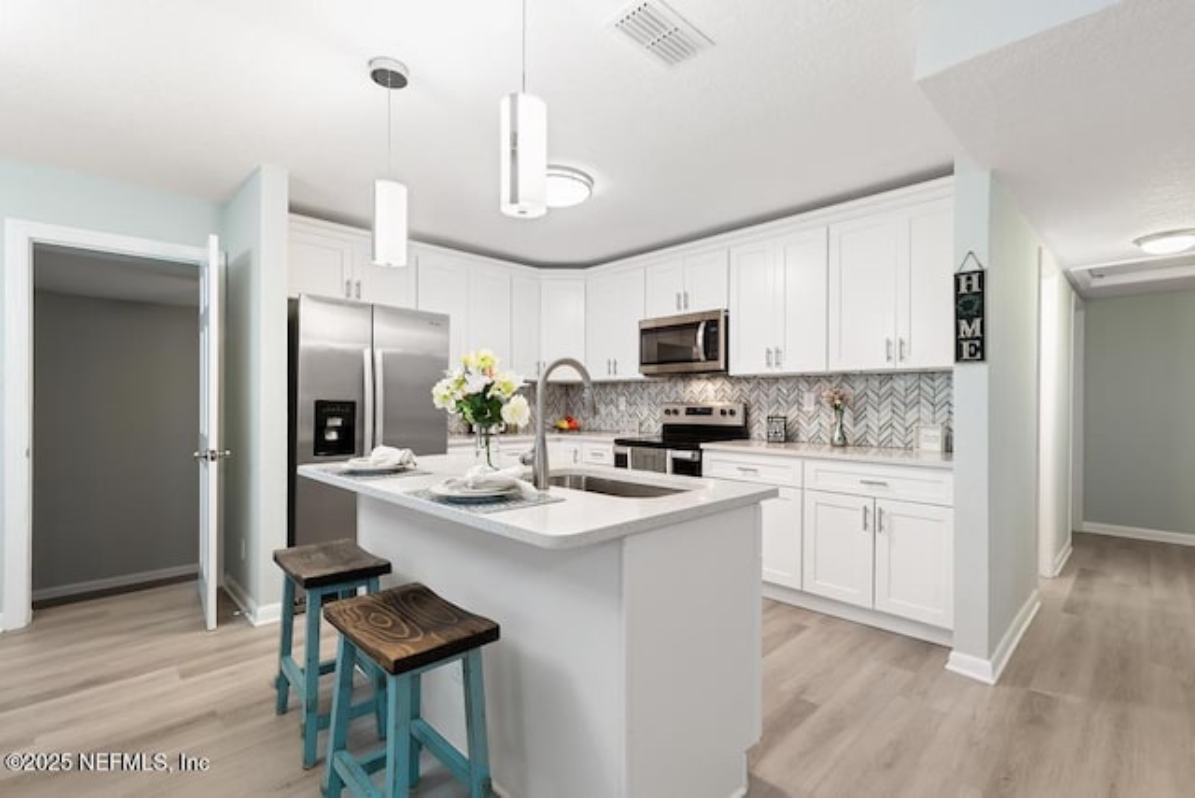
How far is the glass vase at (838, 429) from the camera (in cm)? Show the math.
Edge pixels: (838, 407), (838, 447)
Actual size ~ 26.0 cm
Size in the image = 447 - 407 = 40 px
Focal length ~ 580 px
Distance from the camera = focal length * actual size / size in the image = 580 * 26.0 / 40 = 377.0 cm
